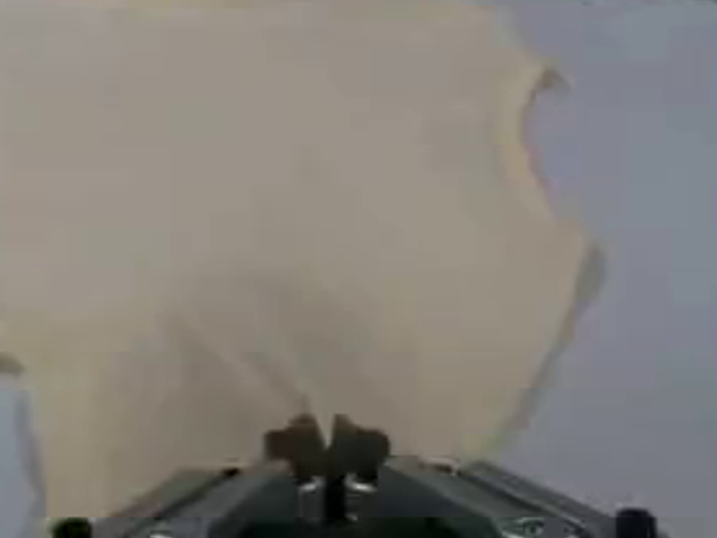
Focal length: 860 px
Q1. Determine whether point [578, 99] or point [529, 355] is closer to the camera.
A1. point [529, 355]

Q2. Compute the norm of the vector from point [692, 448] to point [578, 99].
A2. 28.4 cm

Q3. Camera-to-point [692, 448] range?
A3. 32.3 cm

